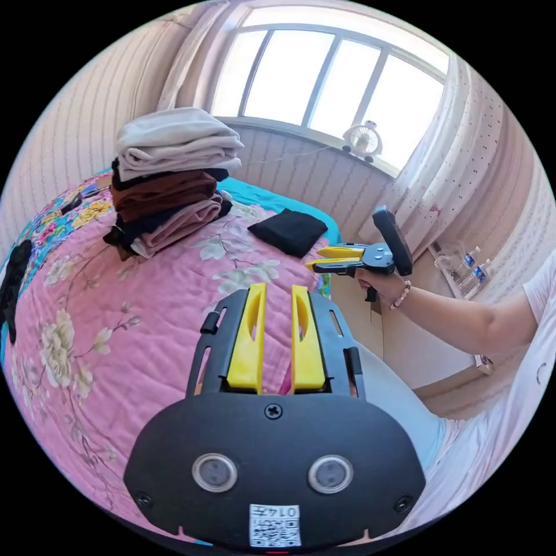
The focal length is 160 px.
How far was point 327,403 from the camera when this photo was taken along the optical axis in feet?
0.155

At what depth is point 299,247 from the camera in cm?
41.4
